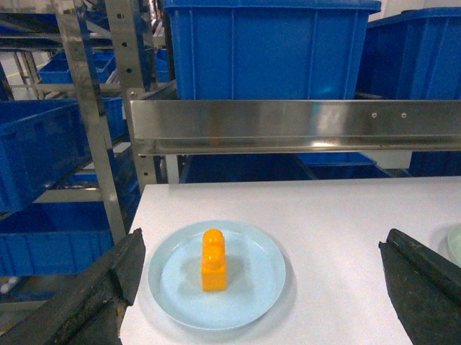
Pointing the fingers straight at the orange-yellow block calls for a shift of 3.6 cm to the left and 21.0 cm down.
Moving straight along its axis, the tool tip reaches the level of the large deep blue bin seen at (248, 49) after 44.5 cm.
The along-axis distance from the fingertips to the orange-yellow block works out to 17.6 cm.
